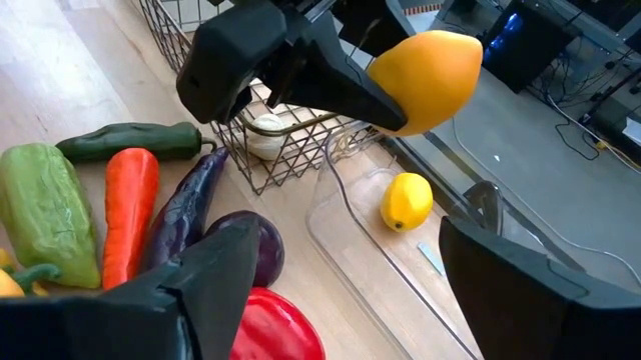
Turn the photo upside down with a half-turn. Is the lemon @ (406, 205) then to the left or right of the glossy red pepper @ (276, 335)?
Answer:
left
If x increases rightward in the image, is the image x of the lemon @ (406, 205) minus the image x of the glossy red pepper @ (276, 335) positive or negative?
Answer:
positive
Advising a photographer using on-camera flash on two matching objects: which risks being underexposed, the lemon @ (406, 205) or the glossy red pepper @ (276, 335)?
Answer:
the lemon
